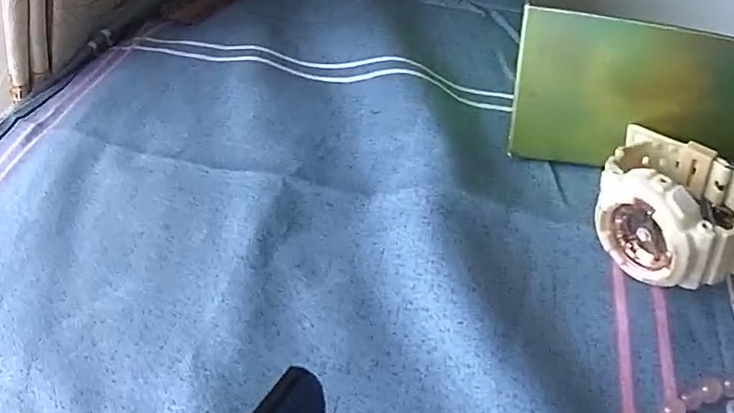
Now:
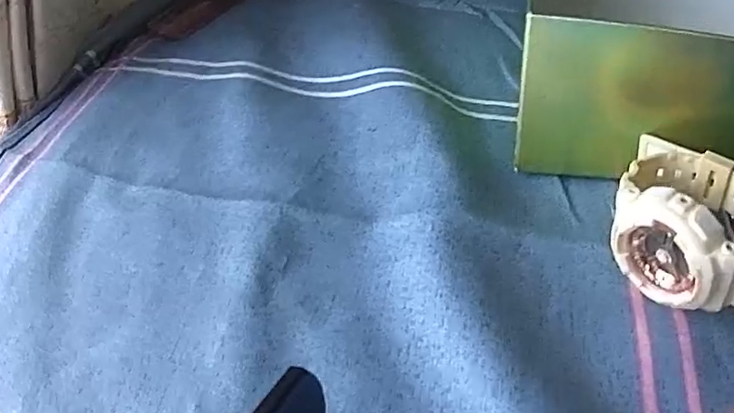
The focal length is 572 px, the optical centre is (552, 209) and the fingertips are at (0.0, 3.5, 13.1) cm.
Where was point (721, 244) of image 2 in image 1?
[697, 222]
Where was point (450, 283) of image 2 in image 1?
[441, 251]
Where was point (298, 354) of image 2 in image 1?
[294, 314]
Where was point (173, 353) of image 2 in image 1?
[174, 306]
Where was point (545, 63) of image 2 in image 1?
[540, 55]
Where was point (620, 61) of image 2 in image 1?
[612, 56]
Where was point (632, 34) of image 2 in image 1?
[624, 30]
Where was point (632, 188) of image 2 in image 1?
[616, 170]
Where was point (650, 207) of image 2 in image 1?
[632, 185]
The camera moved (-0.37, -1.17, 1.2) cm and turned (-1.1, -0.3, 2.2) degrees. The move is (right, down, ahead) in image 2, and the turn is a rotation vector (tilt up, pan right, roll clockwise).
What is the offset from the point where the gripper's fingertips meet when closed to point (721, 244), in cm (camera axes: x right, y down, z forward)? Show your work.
In image 1: (697, 222)
Lens distortion: small
Without the rotation = (697, 222) rotated by (1.1, 0.3, -2.2) degrees = (700, 205)
Shift in y = 205 - 244 = -39 px
Pixels from centre = 205 - 209 = -4 px
Depth = (focal length * move down - pixels from centre * move ahead) / shift = (572 * (-1.17) - (-4) * 1.2) / (-39) = (-669.24 - (-4.8)) / (-39) = -664.44 / (-39) = 17.0 cm
Right of the camera ~ 5.2 cm
Down from the camera ~ 1.1 cm
Offset = (right, down, depth) - fingertips = (5.2, 1.1, 17.0) - (0.0, 3.5, 13.1) = (5.2, -2.4, 3.9) cm
If I closed now, would that point be between the fingertips? no
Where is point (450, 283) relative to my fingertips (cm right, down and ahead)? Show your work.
In image 1: (441, 251)
Lens distortion: small
Without the rotation = (441, 251) rotated by (1.1, 0.3, -2.2) degrees = (446, 244)
Shift in y = 244 - 283 = -39 px
Pixels from centre = 244 - 209 = 35 px
Depth = (focal length * move down - pixels from centre * move ahead) / shift = (572 * (-1.17) - 35 * 1.2) / (-39) = (-669.24 - 42) / (-39) = -711.24 / (-39) = 18.2 cm
Right of the camera = (x - centre x) * depth / focal length = (450 - 552) * 18.2 / 572 = -3.2 cm
Down from the camera = (y - centre y) * depth / focal length = (283 - 209) * 18.2 / 572 = 2.4 cm
Offset = (right, down, depth) - fingertips = (-3.2, 2.4, 18.2) - (0.0, 3.5, 13.1) = (-3.2, -1.1, 5.1) cm
If I closed now, would that point be between the fingertips? no
